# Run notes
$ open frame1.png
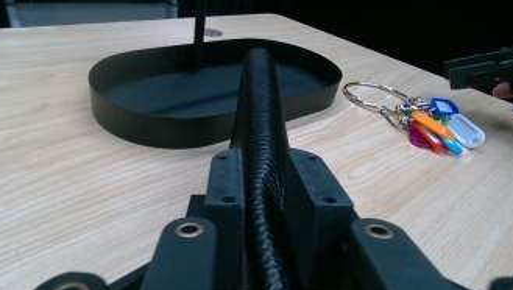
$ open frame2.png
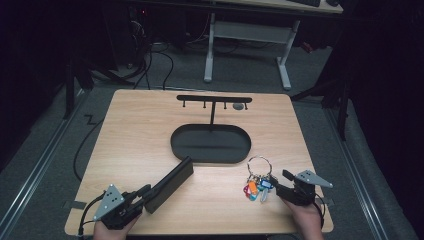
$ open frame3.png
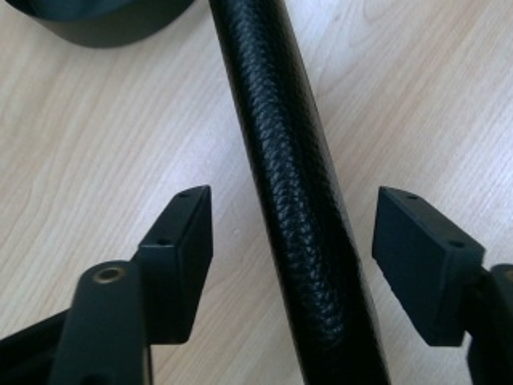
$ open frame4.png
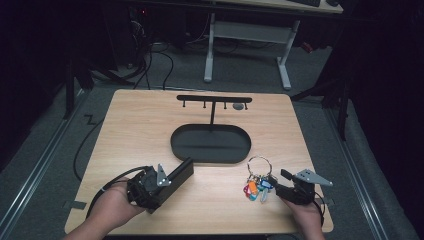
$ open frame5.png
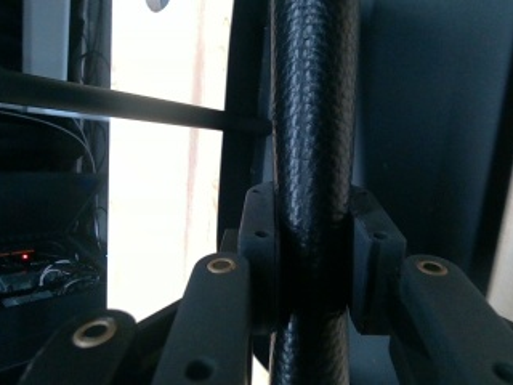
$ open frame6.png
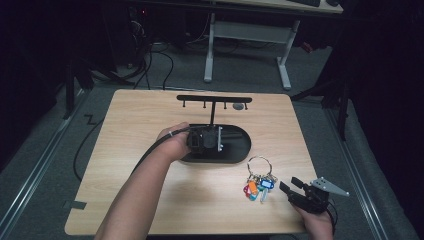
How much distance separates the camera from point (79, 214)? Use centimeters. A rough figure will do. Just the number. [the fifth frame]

155

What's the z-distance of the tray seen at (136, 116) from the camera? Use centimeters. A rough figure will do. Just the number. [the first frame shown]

26

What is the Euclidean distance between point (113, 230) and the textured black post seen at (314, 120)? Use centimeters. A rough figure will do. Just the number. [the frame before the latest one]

36

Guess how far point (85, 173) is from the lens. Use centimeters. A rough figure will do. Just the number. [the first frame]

23

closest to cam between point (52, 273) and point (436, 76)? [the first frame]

point (52, 273)

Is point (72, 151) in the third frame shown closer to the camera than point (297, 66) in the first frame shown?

Yes

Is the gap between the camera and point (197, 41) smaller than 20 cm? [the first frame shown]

No

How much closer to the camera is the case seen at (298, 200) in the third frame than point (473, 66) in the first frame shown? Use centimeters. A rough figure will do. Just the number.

30

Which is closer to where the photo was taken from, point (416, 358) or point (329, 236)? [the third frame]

point (329, 236)

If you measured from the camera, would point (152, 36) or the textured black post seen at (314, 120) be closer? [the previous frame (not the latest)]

textured black post seen at (314, 120)

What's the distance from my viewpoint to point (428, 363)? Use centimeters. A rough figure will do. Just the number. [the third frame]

16

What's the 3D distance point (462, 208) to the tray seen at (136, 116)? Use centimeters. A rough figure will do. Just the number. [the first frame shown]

27

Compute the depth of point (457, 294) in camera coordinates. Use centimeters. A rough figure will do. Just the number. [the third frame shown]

7

